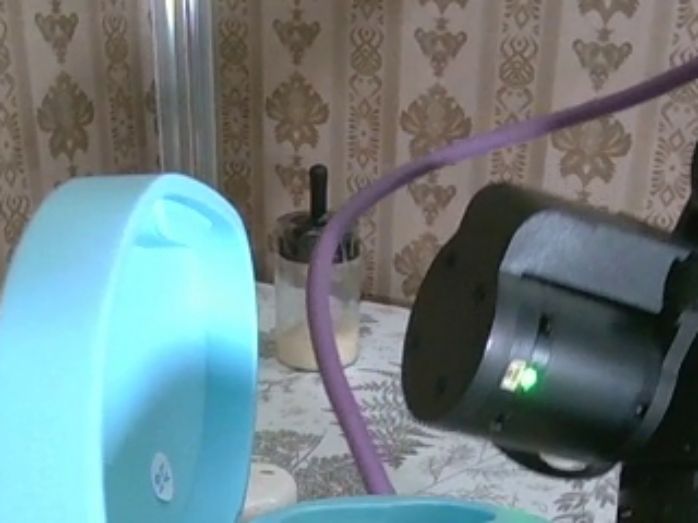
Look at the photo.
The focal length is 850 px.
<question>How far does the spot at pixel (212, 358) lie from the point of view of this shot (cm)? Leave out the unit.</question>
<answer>10</answer>
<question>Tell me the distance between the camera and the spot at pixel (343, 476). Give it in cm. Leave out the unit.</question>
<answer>50</answer>
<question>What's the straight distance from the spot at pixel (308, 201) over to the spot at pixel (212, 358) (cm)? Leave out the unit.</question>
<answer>77</answer>
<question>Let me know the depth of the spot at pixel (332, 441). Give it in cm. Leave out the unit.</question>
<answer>54</answer>
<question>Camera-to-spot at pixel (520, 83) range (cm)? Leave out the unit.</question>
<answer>74</answer>
